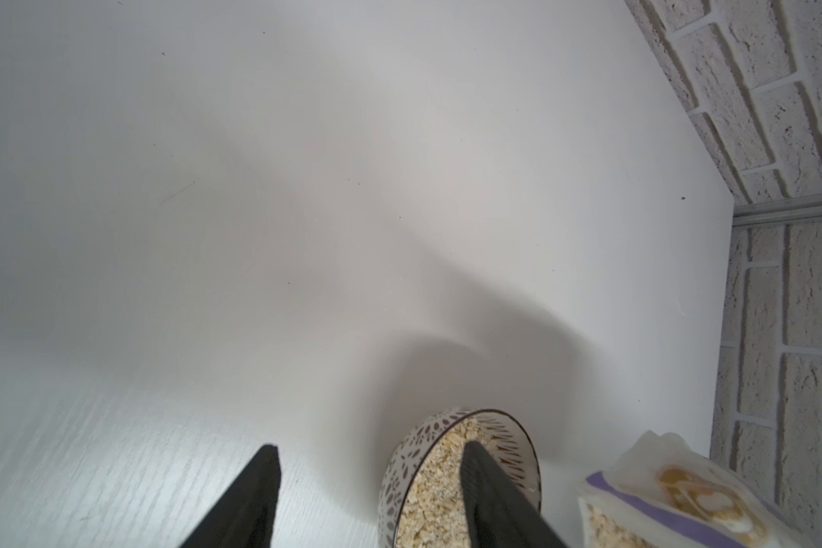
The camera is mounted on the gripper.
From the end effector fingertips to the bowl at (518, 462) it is sixteen centimetres.
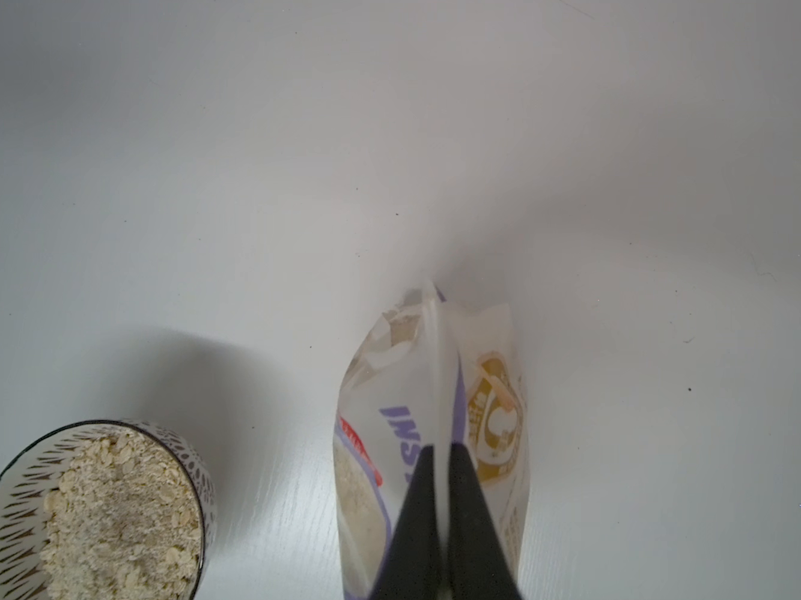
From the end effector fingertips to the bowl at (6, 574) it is twenty-eight centimetres.
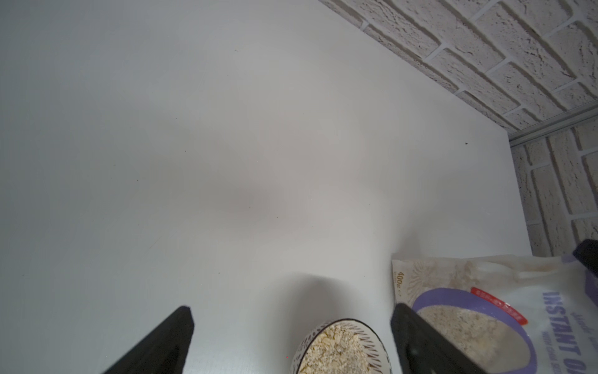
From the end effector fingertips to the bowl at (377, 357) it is twenty centimetres.
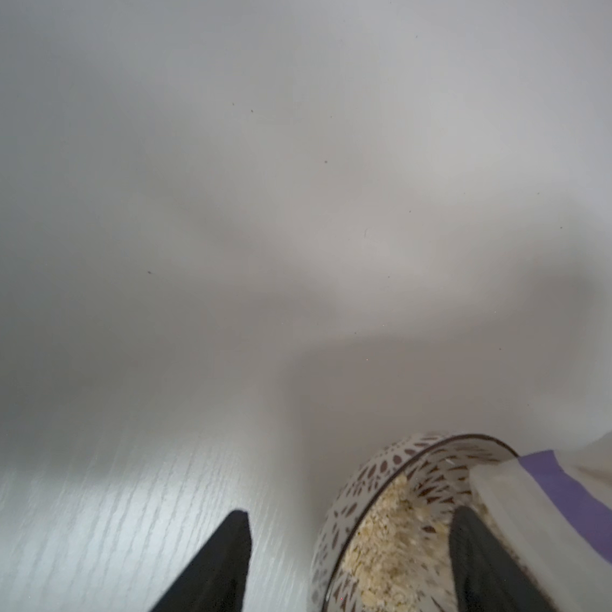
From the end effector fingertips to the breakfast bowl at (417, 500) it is seven centimetres.
